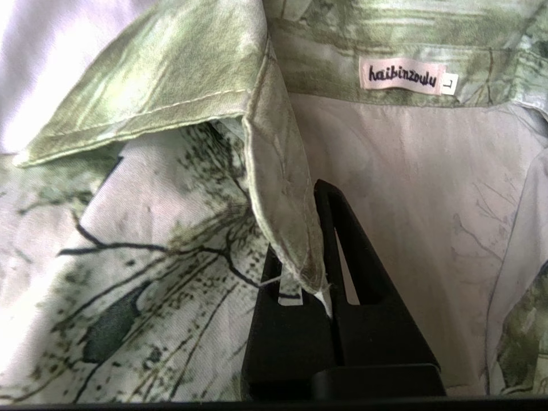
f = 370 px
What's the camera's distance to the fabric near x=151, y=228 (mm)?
114 mm
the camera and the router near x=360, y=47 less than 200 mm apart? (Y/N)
not in this picture
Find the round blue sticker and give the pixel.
no round blue sticker visible
